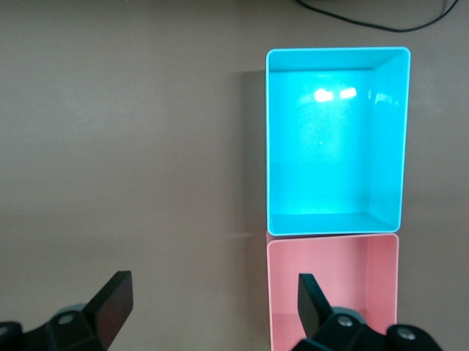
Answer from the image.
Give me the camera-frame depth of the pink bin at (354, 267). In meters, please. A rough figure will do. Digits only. 0.62
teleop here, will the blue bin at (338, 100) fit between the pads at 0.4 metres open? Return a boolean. true
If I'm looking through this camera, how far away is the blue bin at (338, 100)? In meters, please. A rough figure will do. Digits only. 0.58
